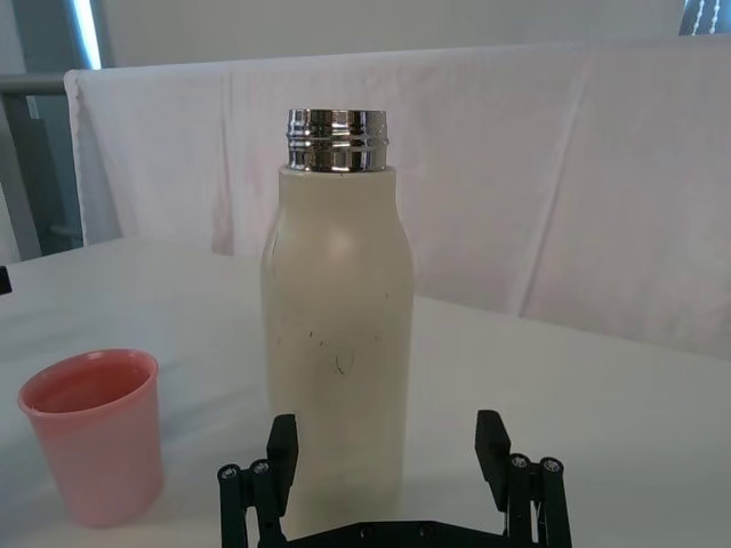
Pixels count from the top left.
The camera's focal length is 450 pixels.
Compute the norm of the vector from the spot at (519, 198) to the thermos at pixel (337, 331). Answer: 47.8 centimetres.
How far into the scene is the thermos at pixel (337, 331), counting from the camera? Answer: 14.7 centimetres.
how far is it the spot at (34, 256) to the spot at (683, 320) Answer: 146.9 centimetres.
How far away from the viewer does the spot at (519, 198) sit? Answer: 56.4 centimetres.
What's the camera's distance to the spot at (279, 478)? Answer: 14.8 centimetres.
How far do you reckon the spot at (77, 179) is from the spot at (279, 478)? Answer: 103.6 centimetres.
